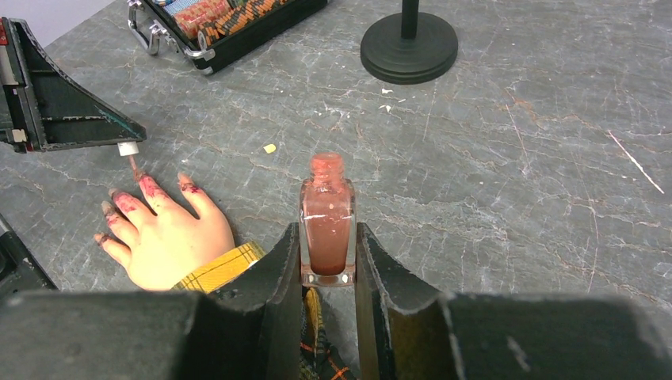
(1) Which has the lower depth value, the polish bottle or the case at (230, 49)?
1. the case
2. the polish bottle
Solution: 2.
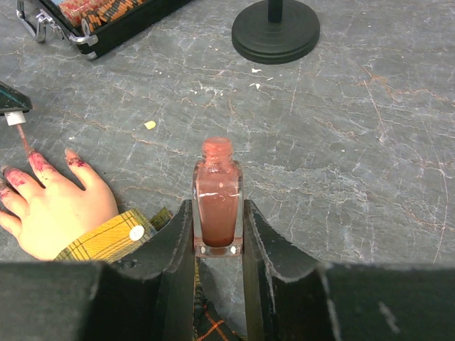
(2) Which has the lower depth value, the polish bottle or the round black stand?
1. the polish bottle
2. the round black stand
Solution: 1.
